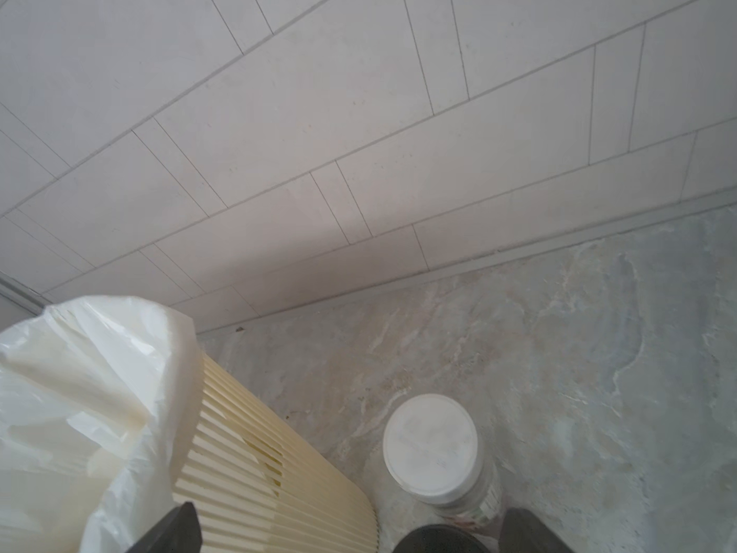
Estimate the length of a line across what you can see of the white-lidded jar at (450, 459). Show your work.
Actual span ~ 5.8 cm
Edge pixels: (400, 486), (483, 443)
Span in the image = sqrt((483 - 400)**2 + (486 - 443)**2) = 93 px
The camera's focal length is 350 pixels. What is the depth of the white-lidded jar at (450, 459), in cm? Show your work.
Depth = focal length * actual span / span in the image = 350 * 5.8 / 93 = 21.8 cm
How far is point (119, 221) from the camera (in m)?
0.525
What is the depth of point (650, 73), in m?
0.344
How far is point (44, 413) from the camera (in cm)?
28.1
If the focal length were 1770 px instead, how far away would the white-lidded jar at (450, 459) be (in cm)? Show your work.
Depth = focal length * actual span / span in the image = 1770 * 5.8 / 93 = 110.4 cm
